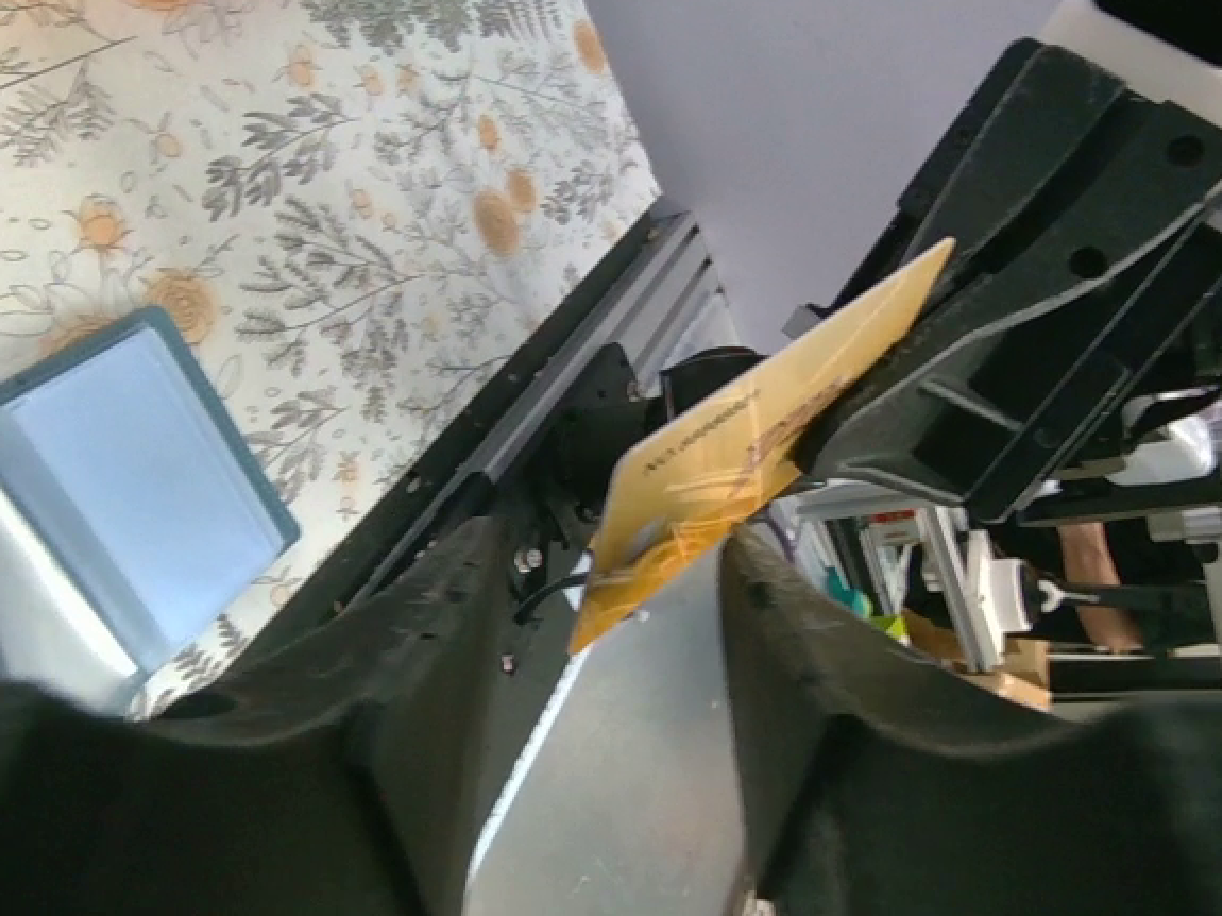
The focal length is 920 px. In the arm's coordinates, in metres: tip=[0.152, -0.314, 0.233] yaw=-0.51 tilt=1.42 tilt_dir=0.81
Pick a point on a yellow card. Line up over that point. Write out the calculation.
Yellow card: at (706, 468)
Spot straight below the gripper: (607, 539)
Offset right in the picture ~ 0.004 m
Offset up in the picture ~ 0.011 m
Picture right, in the arm's axes = (cos(yaw), sin(yaw)) = (cos(-0.51), sin(-0.51)) = (0.873, -0.488)
Picture up, in the arm's axes = (-sin(yaw), cos(yaw)) = (0.488, 0.873)
Move = offset right * picture right + offset up * picture up = 0.004 * (0.873, -0.488) + 0.011 * (0.488, 0.873) = (0.009, 0.008) m
Target = tip + move = (0.152, -0.314) + (0.009, 0.008) = (0.161, -0.306) m
Distance to move = sqrt(0.009**2 + 0.008**2) = 0.012 m
Lined up already (within 0.02 m)? 0.012 < 0.02, so yes
